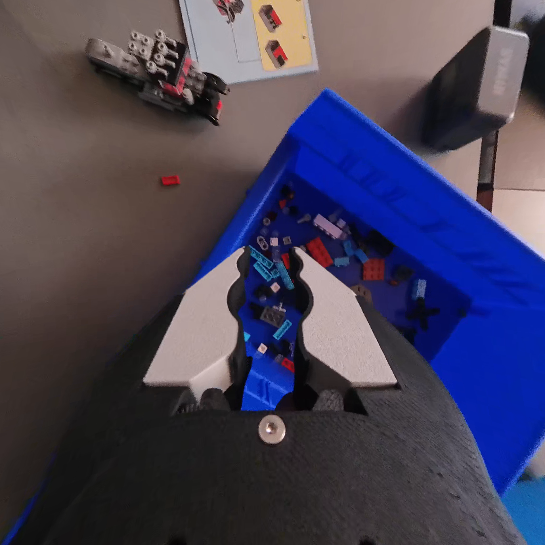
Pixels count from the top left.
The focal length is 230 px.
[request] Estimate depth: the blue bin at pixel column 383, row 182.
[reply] 7.2 in.
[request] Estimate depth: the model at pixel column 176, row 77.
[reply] 7.3 in.
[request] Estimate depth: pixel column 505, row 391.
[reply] 8.0 in.
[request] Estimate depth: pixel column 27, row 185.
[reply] 8.9 in.
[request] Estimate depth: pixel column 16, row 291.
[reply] 9.2 in.
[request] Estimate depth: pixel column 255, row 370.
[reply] 8.3 in.
